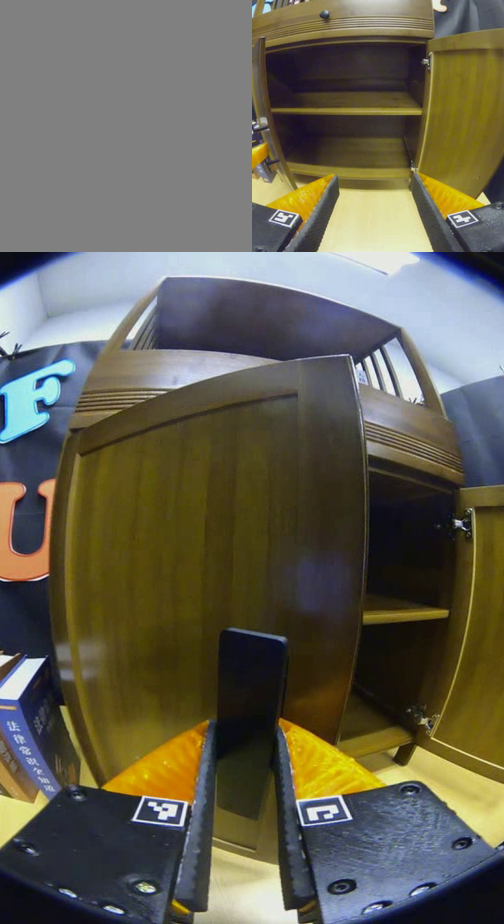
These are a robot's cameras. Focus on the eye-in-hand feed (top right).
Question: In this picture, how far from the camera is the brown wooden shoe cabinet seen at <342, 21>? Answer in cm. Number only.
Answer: 31.7

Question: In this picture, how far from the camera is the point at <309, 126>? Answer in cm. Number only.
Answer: 82.8

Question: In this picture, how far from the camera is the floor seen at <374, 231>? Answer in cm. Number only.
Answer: 41.0

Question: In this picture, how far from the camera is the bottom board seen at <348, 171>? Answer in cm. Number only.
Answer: 58.1

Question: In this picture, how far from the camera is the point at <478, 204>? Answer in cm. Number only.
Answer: 8.3

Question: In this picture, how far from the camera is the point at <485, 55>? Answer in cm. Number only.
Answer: 17.0

